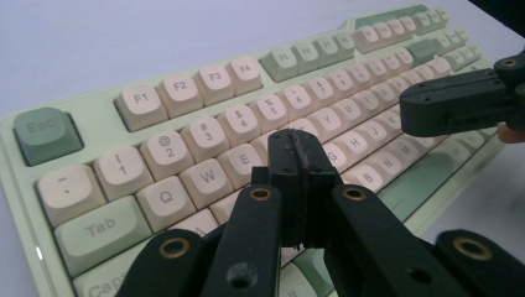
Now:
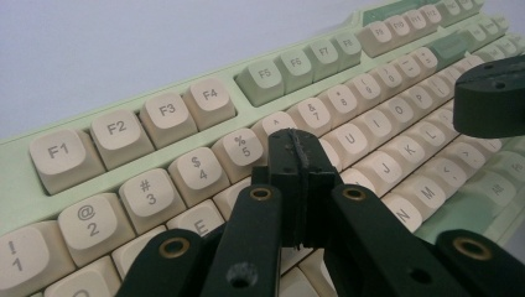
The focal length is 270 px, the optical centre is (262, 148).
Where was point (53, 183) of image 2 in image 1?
[136, 122]
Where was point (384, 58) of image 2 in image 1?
[371, 55]
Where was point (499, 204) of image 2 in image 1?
[457, 162]
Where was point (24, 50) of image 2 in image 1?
[78, 33]
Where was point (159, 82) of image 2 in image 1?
[190, 65]
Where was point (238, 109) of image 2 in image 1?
[263, 83]
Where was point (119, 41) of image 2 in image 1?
[155, 31]
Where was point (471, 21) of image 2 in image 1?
[439, 32]
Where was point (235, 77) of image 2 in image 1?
[260, 59]
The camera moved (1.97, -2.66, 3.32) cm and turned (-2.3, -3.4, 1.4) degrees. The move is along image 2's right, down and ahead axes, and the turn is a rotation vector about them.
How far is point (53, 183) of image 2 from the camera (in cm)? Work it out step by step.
Same point in image 1: (136, 122)
Lens distortion: small
Without the rotation = (136, 122) rotated by (2.3, 3.4, -1.4) degrees = (154, 115)
Disparity in x = 154 − 53 = 101 px
Pixels from centre = 154 − 262 = -108 px
Depth = (focal length × move right − pixels from centre × move ahead) ÷ disparity = (270 × 1.97 − (-108) × 3.32) ÷ 101 = (531.9 − (-358.56)) ÷ 101 = 890.46 ÷ 101 = 8.8 cm
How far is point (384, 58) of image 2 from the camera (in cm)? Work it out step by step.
Same point in image 1: (371, 55)
Lens distortion: small
Without the rotation = (371, 55) rotated by (2.3, 3.4, -1.4) degrees = (389, 37)
Disparity in y = 37 − 58 = -21 px
Pixels from centre = 37 − 148 = -111 px
Depth = (focal length × move down − pixels from centre × move ahead) ÷ disparity = (270 × (-2.66) − (-111) × 3.32) ÷ (-21) = (-718.2 − (-368.52)) ÷ (-21) = -349.68 ÷ (-21) = 16.7 cm
